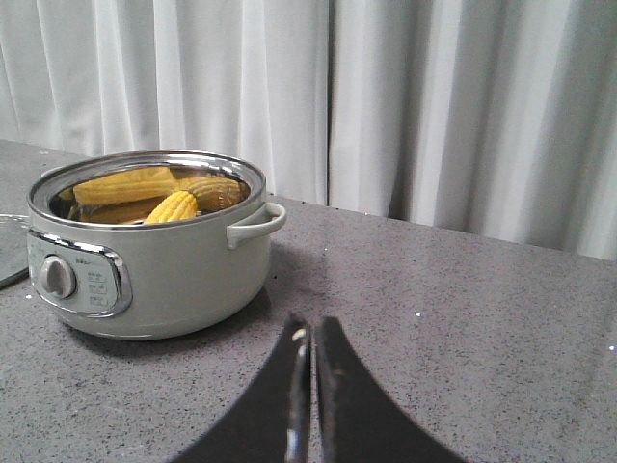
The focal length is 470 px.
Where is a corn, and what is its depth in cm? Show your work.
Location: (145, 182)
Endpoints: (75, 195), (173, 177)
Size in pixels = sqrt((173 - 75)^2 + (195 - 177)^2) = 100 px
Real size ≈ 12.1 cm
Depth = focal length * real size / size in pixels = 470 * 12.1 / 100 = 56.9 cm
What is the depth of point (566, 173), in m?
0.682
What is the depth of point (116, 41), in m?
0.915
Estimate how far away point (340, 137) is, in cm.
78.0
